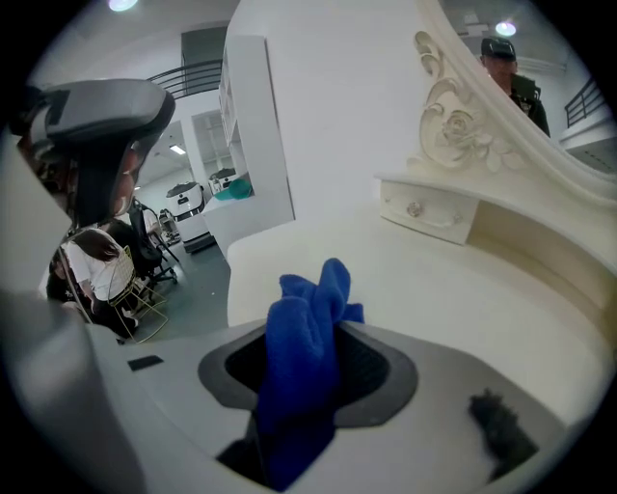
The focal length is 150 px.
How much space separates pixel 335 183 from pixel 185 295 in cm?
176.3

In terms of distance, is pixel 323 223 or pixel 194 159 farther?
pixel 194 159

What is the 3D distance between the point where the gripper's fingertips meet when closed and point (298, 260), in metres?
0.103

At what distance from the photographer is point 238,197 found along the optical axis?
2.801 feet

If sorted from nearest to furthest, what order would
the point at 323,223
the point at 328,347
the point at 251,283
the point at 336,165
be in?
1. the point at 328,347
2. the point at 251,283
3. the point at 323,223
4. the point at 336,165

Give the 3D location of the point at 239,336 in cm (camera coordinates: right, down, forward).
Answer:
(-4.0, 5.0, 7.1)

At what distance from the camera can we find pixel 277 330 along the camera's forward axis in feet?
0.238

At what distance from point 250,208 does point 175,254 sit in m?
2.482

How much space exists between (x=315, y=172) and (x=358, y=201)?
29.1cm

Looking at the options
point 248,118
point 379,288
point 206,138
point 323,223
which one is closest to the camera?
point 379,288

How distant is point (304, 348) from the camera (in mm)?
68

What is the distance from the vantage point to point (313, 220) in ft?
1.062

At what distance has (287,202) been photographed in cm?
101.5

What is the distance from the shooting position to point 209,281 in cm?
139.2

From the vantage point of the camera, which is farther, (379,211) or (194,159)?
(194,159)

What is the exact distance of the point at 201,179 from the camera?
7.176 ft

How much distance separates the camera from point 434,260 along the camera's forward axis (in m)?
0.154

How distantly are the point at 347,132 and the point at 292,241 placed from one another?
17.43 inches

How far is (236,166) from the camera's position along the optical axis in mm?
1309

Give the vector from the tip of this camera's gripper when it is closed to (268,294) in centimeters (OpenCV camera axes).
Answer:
(-4.0, -0.1, 5.1)

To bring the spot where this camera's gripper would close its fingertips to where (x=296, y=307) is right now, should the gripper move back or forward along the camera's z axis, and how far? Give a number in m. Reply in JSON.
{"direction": "back", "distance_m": 0.026}

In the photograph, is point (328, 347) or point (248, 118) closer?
point (328, 347)

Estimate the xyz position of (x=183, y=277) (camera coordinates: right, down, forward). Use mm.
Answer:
(-1631, 373, 1508)

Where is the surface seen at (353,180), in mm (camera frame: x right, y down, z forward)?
(157, -246, 488)

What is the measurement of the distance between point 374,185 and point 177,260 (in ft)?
9.227

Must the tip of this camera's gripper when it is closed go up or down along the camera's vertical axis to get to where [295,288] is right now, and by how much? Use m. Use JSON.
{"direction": "up", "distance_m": 0.023}

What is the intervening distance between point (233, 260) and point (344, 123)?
540 mm
